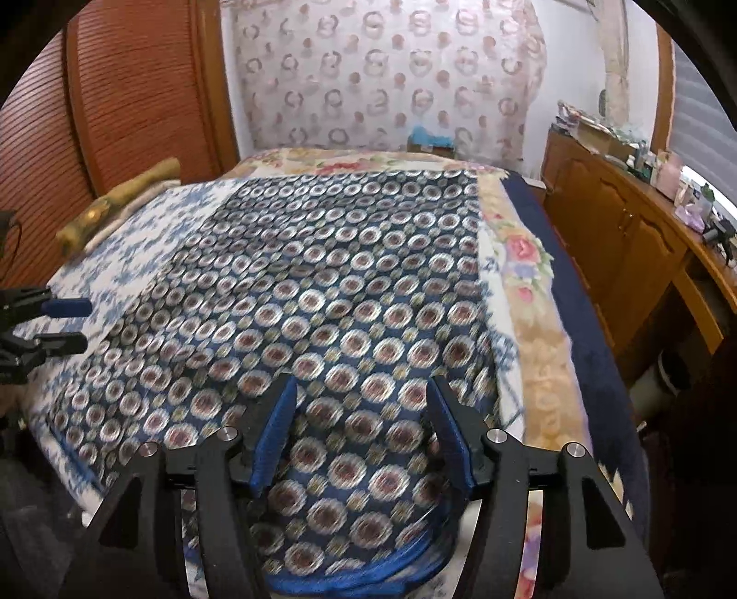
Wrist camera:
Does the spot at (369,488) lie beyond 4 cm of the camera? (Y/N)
Y.
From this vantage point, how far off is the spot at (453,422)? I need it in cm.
8.4 cm.
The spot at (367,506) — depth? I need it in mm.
98 mm.
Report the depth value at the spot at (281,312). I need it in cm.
17.6 cm.
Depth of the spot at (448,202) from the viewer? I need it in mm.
226 mm.
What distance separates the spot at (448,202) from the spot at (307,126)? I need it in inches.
81.8 in.
